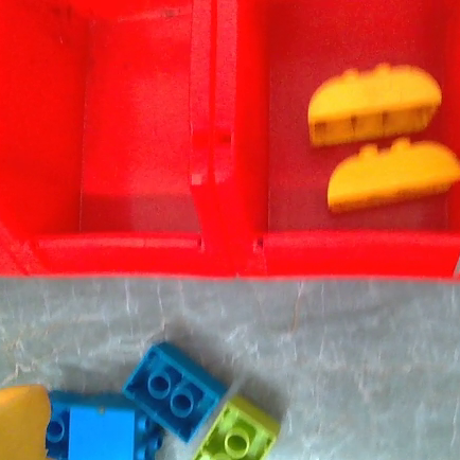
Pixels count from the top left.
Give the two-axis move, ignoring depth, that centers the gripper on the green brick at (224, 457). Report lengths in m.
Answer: 0.02 m left, then 0.12 m down
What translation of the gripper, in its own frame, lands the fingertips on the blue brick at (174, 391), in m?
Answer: 0.05 m left, then 0.10 m down, then 0.10 m forward
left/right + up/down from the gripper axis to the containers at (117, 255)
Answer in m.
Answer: 0.07 m left, then 0.02 m down
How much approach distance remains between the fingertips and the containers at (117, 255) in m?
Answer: 0.12 m
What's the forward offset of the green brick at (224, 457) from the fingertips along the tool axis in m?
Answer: 0.08 m
